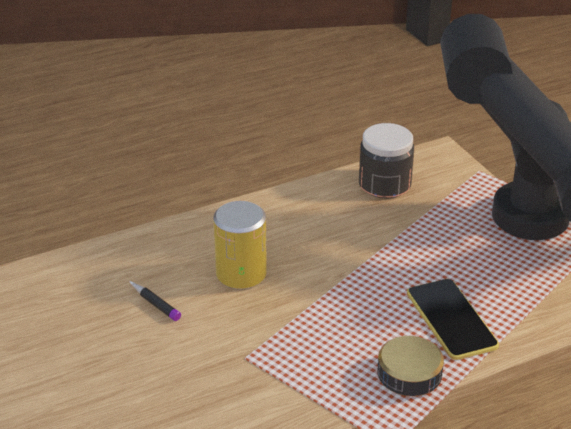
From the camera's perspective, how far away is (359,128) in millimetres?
3659

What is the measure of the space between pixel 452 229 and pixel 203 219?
15.20 inches

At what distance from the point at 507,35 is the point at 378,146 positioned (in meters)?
2.592

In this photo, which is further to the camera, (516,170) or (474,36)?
(516,170)

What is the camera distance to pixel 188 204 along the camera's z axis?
10.886 feet

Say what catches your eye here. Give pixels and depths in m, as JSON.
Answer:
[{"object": "can", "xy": [410, 366], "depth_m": 1.435}, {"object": "phone", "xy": [452, 319], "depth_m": 1.547}]

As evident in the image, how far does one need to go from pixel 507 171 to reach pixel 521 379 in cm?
90.6

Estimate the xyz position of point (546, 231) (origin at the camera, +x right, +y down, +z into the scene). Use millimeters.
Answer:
(394, 25, 1689)

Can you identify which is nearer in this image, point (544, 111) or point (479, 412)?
point (544, 111)

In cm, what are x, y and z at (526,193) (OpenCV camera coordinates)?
(36.3, -3.2, 168.4)

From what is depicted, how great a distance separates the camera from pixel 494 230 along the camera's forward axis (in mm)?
1723

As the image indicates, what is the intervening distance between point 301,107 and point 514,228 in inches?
83.49

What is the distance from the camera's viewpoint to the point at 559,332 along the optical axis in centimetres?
154.1

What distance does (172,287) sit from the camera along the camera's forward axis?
1617mm

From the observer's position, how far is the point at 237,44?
162.22 inches

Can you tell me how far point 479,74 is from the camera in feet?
5.058

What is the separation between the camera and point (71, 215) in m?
3.275
